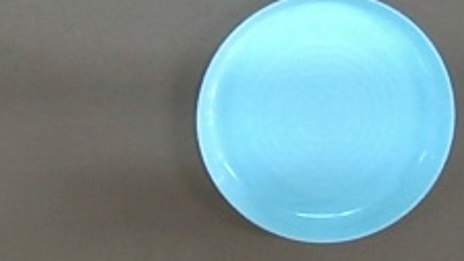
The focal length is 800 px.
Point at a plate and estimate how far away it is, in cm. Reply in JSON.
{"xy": [327, 112], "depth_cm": 58.1}
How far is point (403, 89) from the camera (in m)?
0.581
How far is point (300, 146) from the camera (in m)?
0.583
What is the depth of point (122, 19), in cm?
57.4
